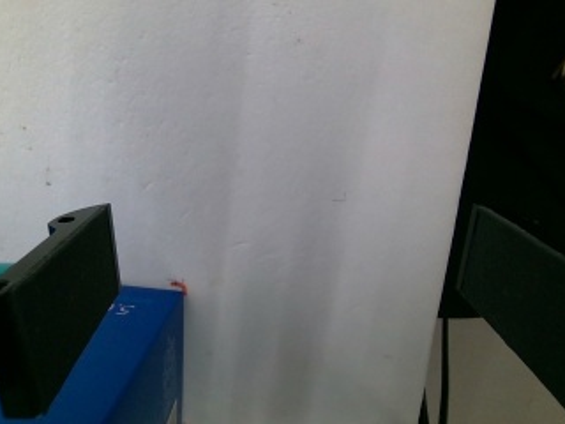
### How distant is the point at column 128, row 258 from the point at column 27, row 202?
A: 6.5 cm B: 2.4 cm C: 4.0 cm
A

### Checking: how far is the point at column 452, row 89 from my camera right now?
A: 19.5 cm B: 33.3 cm C: 97.5 cm D: 57.0 cm
A

### Checking: how far is the point at column 27, row 202 from my camera right now?
A: 20.5 cm B: 8.1 cm C: 32.4 cm D: 12.9 cm
A

### how far away is the point at column 504, row 257 from the camera in this shot
A: 8.9 cm B: 4.8 cm
A

### Kindly provide the distance between the point at column 504, row 257 and the point at column 452, row 89.
A: 6.3 cm B: 13.1 cm C: 1.4 cm D: 3.0 cm
B

### What is the distance between the camera and the point at column 39, row 227?
A: 7.5 cm B: 12.4 cm C: 20.7 cm
C

